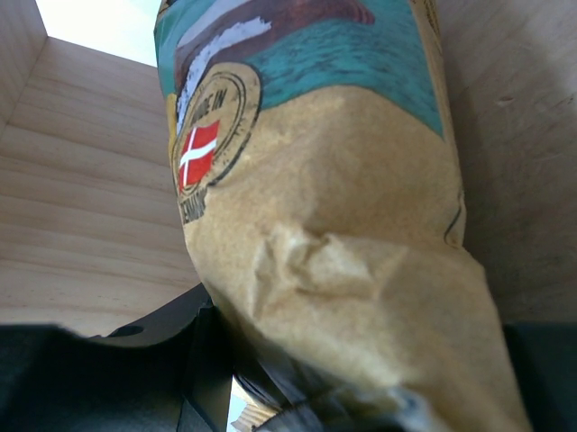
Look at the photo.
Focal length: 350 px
[request] please estimate depth for the point at 170,366
[meters] Number only.
[reply] 0.046
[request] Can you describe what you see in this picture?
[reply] A crinkled brown bag with a teal printed area and a round emblem containing a red and white flag fills the middle of the view, between dark gripper fingers, with light wooden surfaces around it.
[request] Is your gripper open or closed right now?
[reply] Open around a bag
[request] Depth of the point at 306,68 from the viewer in meters? Number only.
[reply] 0.081
[request] Give me the depth of the point at 290,283. [meters] Number only.
[reply] 0.063
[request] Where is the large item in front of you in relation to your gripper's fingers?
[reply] The brown paper bag is between the gripper's two dark fingers.
[request] How far is the bag near 334,225 from where the picture was taken in meters? Number only.
[reply] 0.064
